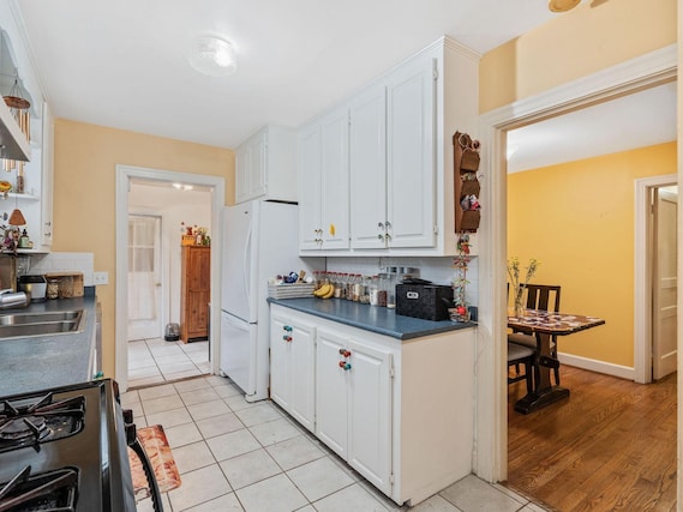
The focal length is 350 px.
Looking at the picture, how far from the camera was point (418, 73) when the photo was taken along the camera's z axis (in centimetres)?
197

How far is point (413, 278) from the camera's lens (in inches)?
93.0

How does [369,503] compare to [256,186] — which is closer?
[369,503]

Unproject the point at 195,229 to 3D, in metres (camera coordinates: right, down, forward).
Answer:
(-2.11, -0.38, 4.95)

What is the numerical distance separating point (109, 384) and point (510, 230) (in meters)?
4.71

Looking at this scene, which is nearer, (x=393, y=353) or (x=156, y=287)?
(x=393, y=353)

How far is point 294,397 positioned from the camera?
98.2 inches

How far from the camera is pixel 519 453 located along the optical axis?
7.41 ft

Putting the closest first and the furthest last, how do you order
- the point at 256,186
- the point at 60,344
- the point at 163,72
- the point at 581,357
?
the point at 60,344
the point at 163,72
the point at 256,186
the point at 581,357

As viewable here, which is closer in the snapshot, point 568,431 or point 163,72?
point 163,72

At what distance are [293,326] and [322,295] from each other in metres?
0.52

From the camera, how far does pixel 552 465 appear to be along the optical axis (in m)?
2.14

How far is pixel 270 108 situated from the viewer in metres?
2.68

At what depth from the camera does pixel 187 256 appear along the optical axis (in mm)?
4781

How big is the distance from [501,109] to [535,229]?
117 inches

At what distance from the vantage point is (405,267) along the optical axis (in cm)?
248

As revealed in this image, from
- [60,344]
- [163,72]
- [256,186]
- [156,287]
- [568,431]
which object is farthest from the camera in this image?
[156,287]

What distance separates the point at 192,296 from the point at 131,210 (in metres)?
1.56

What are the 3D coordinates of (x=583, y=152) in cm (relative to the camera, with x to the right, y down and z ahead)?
(254, -108, 381)

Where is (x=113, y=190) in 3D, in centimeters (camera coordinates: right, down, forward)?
(-201, -58, 300)

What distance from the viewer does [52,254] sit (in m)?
2.73

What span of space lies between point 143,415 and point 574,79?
3404 mm

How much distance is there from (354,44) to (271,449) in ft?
8.00
